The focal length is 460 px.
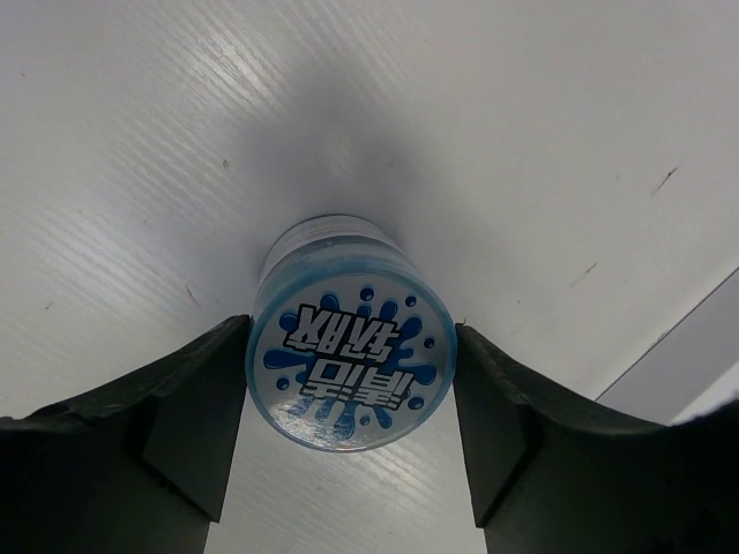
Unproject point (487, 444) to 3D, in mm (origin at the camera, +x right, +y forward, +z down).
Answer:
(26, 99, 36)

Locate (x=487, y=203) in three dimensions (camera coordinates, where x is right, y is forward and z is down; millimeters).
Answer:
(52, 198, -34)

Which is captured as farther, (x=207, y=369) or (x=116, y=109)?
(x=116, y=109)

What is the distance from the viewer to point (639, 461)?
4.7cm

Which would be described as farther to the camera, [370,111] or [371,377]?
[370,111]

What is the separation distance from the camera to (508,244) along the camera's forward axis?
207 mm

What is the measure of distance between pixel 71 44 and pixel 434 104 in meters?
0.132

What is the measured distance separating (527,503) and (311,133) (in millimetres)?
147

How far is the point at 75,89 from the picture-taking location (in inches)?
6.24

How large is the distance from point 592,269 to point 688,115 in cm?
7.9

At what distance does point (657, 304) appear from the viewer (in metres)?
0.232

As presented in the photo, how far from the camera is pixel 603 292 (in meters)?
0.224

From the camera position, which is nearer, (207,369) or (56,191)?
(207,369)

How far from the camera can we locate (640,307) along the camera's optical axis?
0.756 feet

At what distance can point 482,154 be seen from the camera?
19.1cm

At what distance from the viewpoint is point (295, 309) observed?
0.126m

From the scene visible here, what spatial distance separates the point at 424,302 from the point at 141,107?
0.411 feet

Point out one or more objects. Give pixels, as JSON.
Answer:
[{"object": "small clear bottle", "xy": [350, 372]}]
